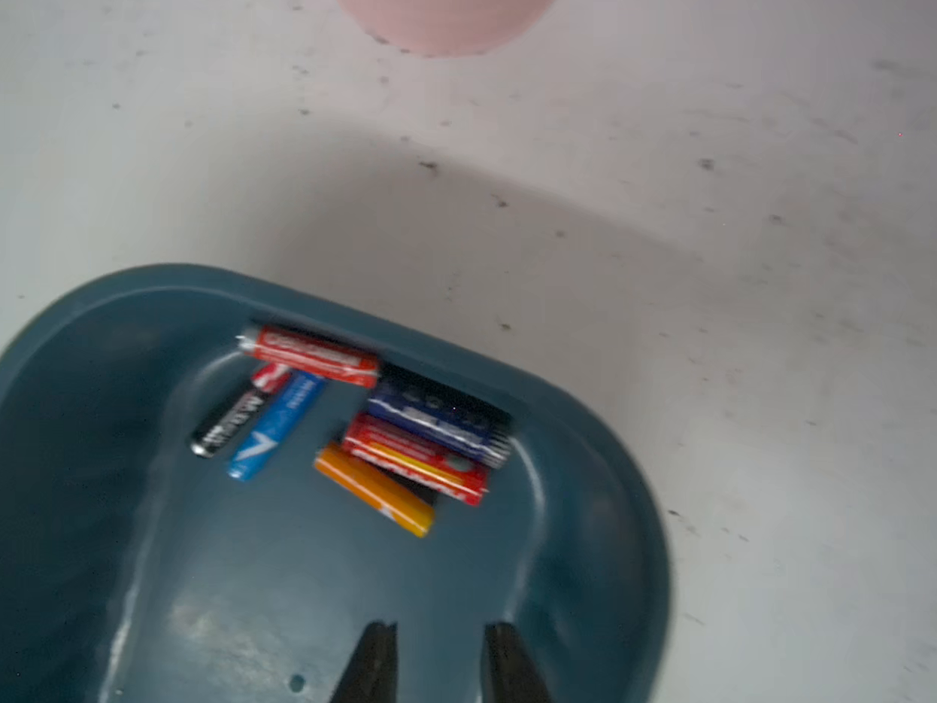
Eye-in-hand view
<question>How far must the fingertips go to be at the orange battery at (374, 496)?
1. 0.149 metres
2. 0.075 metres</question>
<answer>2</answer>
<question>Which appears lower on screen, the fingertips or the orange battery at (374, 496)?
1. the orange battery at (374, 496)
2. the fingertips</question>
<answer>2</answer>
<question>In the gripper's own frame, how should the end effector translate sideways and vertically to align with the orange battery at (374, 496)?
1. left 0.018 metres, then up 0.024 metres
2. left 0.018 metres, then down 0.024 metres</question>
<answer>2</answer>
